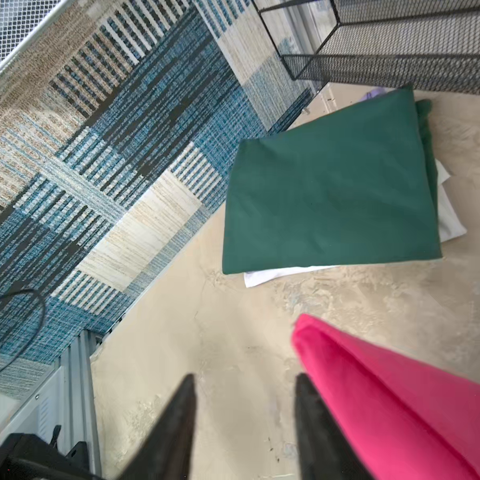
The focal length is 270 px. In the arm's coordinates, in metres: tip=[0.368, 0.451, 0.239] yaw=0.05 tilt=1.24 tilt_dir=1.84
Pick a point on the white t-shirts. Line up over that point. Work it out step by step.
White t-shirts: at (451, 220)
Spot straight below the gripper: (374, 445)
Offset right in the picture ≈ 0.134 m
Offset up in the picture ≈ 0.172 m
Picture right, in the arm's axes = (cos(yaw), sin(yaw)) = (cos(0.05), sin(0.05)) = (0.999, 0.050)
Picture up, in the arm's axes = (-sin(yaw), cos(yaw)) = (-0.050, 0.999)
Move = offset right · picture right + offset up · picture up = 0.134 · (0.999, 0.050) + 0.172 · (-0.050, 0.999) = (0.125, 0.179) m
New position = tip + move = (0.368, 0.451) + (0.125, 0.179) = (0.493, 0.630) m
Length of the move = √(0.125² + 0.179²) = 0.218 m
Lined up before the move (within 0.02 m)? 0.218 ≥ 0.02, so no
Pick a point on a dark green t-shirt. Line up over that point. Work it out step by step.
Dark green t-shirt: at (327, 187)
Spot straight below the gripper: (374, 445)
Offset right in the picture ≈ 0.032 m (as if seen from straight overhead; perspective puts the point's pixel left of the landing spot)
Offset up in the picture ≈ 0.233 m
Picture right, in the arm's axes = (cos(yaw), sin(yaw)) = (cos(0.05), sin(0.05)) = (0.999, 0.050)
Picture up, in the arm's axes = (-sin(yaw), cos(yaw)) = (-0.050, 0.999)
Move = offset right · picture right + offset up · picture up = 0.032 · (0.999, 0.050) + 0.233 · (-0.050, 0.999) = (0.020, 0.234) m
New position = tip + move = (0.368, 0.451) + (0.020, 0.234) = (0.388, 0.685) m
Length of the move = √(0.020² + 0.234²) = 0.235 m
Lined up before the move (within 0.02 m)? 0.235 ≥ 0.02, so no
